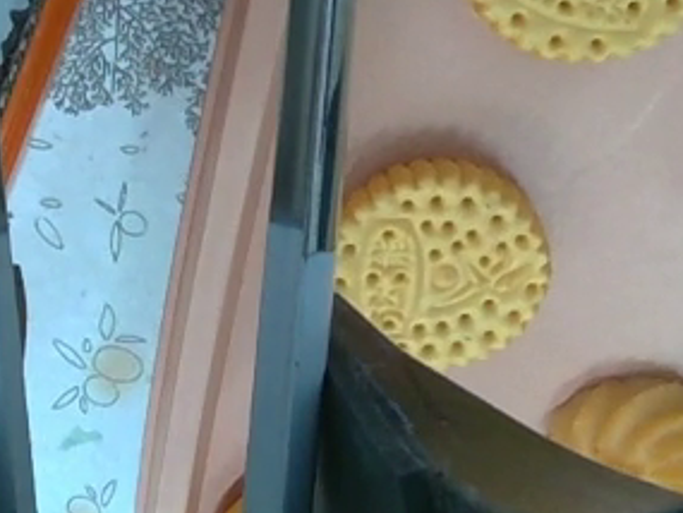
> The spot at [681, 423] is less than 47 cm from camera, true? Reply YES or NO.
YES.
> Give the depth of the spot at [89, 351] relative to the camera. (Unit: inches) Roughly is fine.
I'd say 10 in.
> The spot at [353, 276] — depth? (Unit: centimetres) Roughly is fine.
It's roughly 22 cm from the lens.
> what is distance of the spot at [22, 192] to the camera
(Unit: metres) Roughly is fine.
0.24 m.
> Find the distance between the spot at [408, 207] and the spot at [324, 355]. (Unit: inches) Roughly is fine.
approx 5 in
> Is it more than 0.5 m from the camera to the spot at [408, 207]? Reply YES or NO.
NO.
